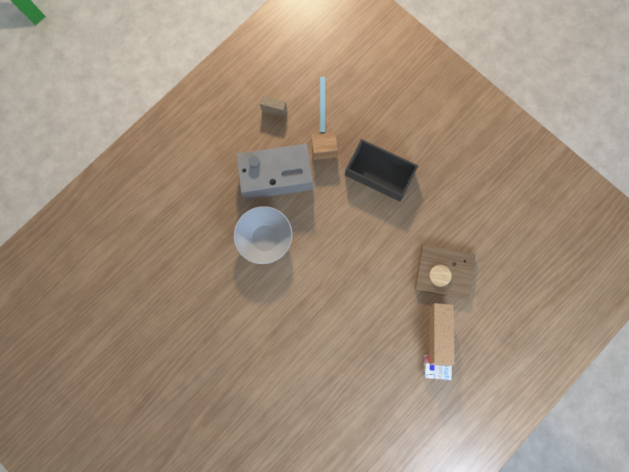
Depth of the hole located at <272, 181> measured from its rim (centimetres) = 2.2
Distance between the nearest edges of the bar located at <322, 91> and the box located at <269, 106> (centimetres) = 7.7
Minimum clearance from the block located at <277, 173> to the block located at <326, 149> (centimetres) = 1.1
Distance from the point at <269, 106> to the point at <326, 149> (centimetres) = 16.7
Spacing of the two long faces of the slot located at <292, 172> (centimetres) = 1.5
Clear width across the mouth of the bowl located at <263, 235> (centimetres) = 12.2
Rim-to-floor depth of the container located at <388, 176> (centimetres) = 4.0
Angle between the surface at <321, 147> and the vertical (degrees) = 89
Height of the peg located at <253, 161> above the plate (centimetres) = 1.5
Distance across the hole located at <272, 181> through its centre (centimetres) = 1.5
